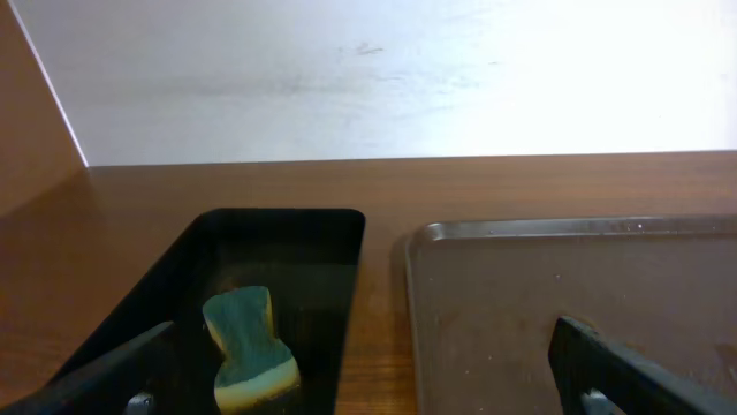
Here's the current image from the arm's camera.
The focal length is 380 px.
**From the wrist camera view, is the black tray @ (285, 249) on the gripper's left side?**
Yes.

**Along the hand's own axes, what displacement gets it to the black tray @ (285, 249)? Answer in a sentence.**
The TCP reaches the black tray @ (285, 249) after a tool-frame translation of 9.4cm left, 15.2cm down and 28.2cm forward.

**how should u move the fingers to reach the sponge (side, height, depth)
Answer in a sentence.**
The sponge is 7.4cm left, 13.6cm down and 10.2cm forward.

